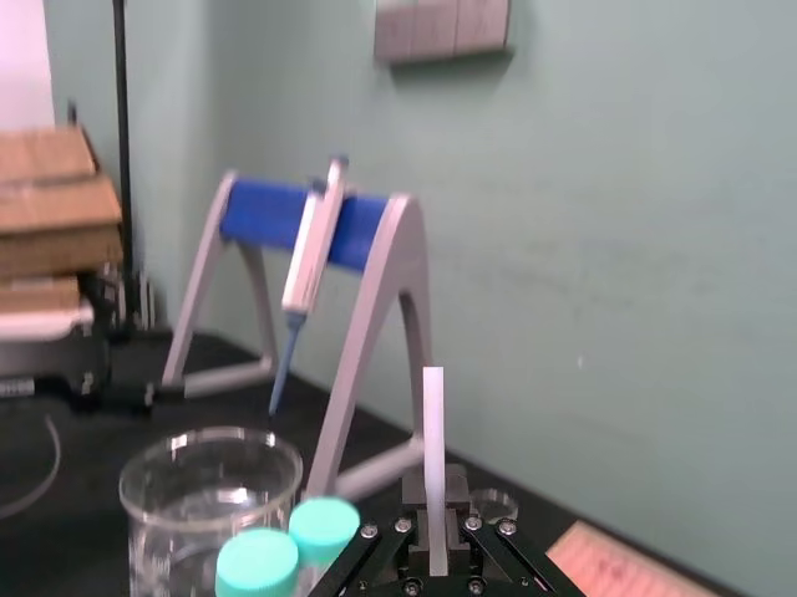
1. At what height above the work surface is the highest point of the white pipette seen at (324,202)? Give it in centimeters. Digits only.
27.0
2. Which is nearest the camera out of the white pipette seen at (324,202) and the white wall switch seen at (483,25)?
white pipette
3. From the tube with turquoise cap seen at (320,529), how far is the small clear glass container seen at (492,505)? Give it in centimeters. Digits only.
20.2
